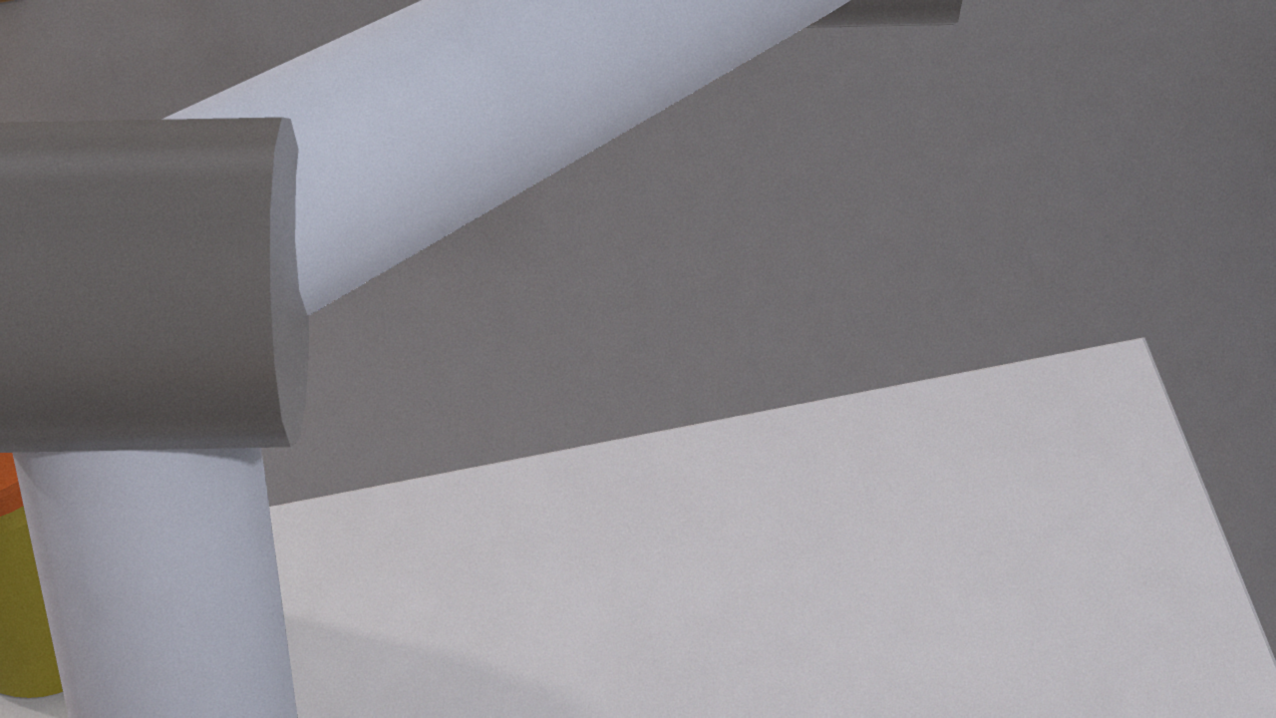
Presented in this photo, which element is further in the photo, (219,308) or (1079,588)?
(1079,588)

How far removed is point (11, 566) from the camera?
1.112 m

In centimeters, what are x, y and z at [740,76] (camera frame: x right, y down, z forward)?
(8.3, -23.0, 238.6)

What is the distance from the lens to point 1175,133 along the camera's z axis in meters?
2.347

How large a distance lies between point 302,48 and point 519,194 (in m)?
0.240

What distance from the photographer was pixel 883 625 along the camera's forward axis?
3.981 feet

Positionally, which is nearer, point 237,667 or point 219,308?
point 219,308

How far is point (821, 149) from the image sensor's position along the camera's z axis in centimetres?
234.1

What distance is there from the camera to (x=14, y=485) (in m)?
1.082

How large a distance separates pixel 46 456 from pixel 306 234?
7.0 cm

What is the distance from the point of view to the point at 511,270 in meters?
2.273

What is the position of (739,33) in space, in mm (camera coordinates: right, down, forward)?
(26, -85, 763)

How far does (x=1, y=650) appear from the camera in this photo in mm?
1161

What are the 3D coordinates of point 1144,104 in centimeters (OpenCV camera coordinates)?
(40.9, -20.6, 236.5)

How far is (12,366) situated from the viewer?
56.4cm

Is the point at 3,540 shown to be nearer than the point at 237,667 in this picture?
No

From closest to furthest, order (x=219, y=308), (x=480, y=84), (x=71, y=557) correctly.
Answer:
(x=219, y=308) < (x=71, y=557) < (x=480, y=84)

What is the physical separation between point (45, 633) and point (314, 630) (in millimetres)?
116

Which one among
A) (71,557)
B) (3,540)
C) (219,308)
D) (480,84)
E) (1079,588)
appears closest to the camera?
(219,308)

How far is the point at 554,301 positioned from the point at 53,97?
462 mm

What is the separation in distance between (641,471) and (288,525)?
0.500ft

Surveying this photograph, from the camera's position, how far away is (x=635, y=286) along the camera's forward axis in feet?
7.424

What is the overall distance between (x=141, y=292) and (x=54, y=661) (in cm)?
64.3
